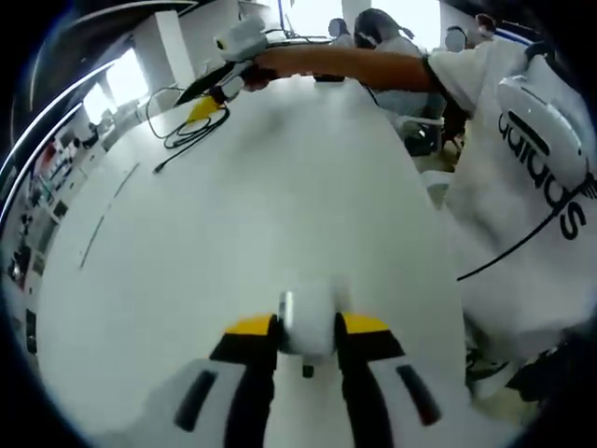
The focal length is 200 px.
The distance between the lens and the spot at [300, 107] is 37.0 cm.
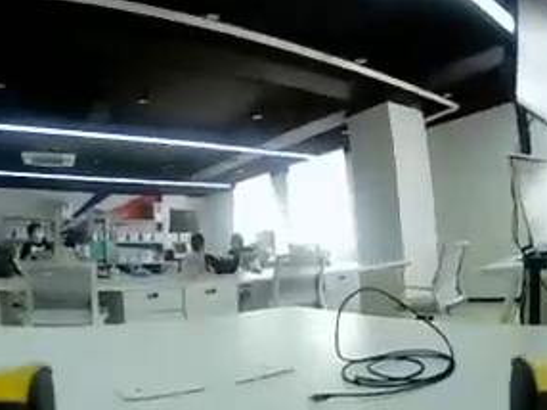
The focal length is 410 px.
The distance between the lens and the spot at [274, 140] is 626.9 cm.
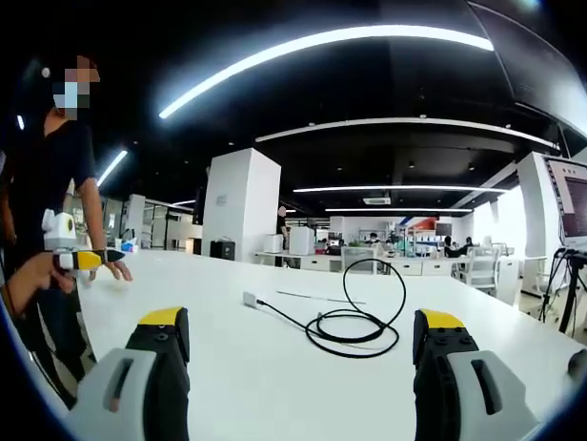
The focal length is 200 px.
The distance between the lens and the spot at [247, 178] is 348.1 cm.
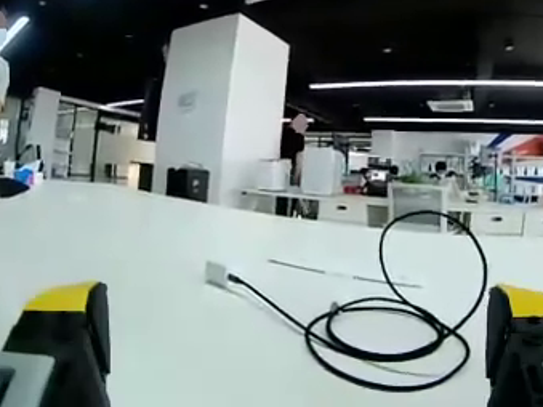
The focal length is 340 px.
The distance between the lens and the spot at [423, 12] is 311.9 cm.
